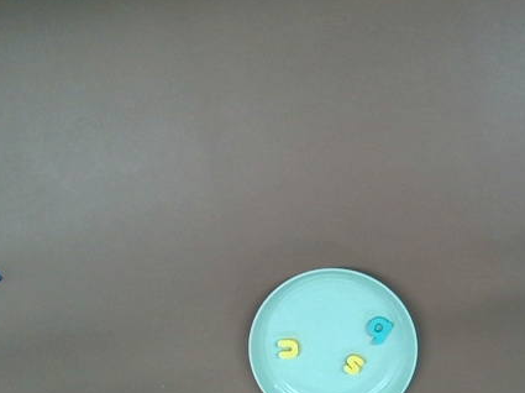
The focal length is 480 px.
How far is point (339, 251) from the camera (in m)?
0.562
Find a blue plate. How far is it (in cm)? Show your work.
Position in the image: (331, 340)
Opposite edges: (248, 348), (416, 348)
Size in pixels = 416 - 248 = 168 px
Actual size ≈ 19.7 cm
Depth = focal length * actual size / size in pixels = 480 * 19.7 / 168 = 56.3 cm
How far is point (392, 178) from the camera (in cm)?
54.4
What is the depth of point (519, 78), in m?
0.519
